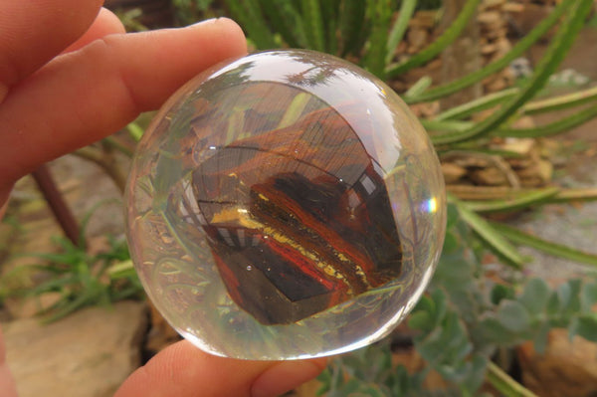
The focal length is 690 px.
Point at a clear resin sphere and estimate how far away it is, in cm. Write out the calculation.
Position in the image: (286, 208)
Opposite edges: (130, 247), (438, 169)
Apparent size = √((438 − 130)² + (247 − 169)²) = 318 px
Actual size ≈ 6.1 cm
Depth = focal length × actual size ÷ apparent size = 690 × 6.1 ÷ 318 = 13.2 cm
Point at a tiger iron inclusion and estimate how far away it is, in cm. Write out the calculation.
Position in the image: (298, 219)
Opposite edges: (258, 135), (339, 302)
Apparent size = √((339 − 258)² + (302 − 135)²) = 186 px
Actual size ≈ 3.5 cm
Depth = focal length × actual size ÷ apparent size = 690 × 3.5 ÷ 186 = 13.0 cm
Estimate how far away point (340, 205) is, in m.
0.128
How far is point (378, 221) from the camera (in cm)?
13.0
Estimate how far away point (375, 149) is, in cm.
13.1
